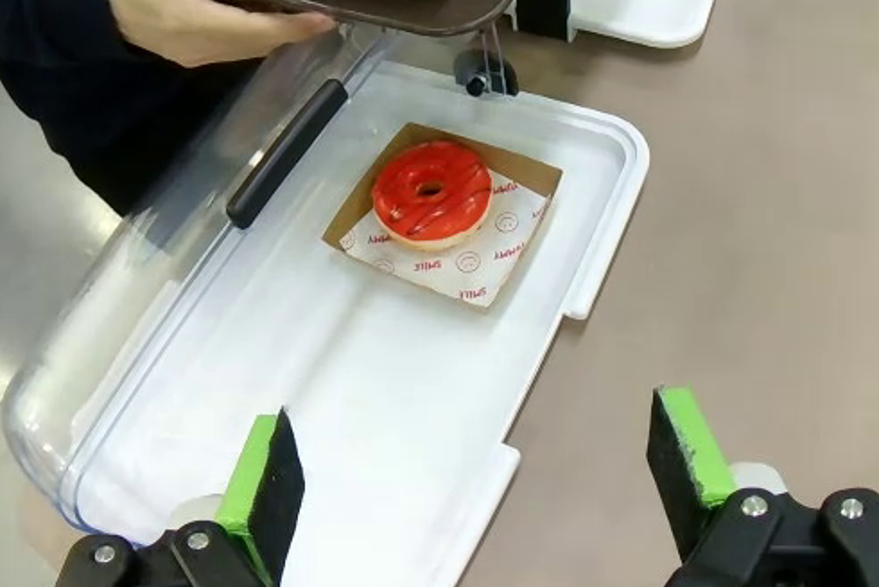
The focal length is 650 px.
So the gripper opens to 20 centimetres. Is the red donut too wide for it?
no
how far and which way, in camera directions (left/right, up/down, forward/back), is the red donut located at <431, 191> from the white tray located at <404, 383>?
right: 1.7 centimetres, then up: 13.5 centimetres, then forward: 5.6 centimetres
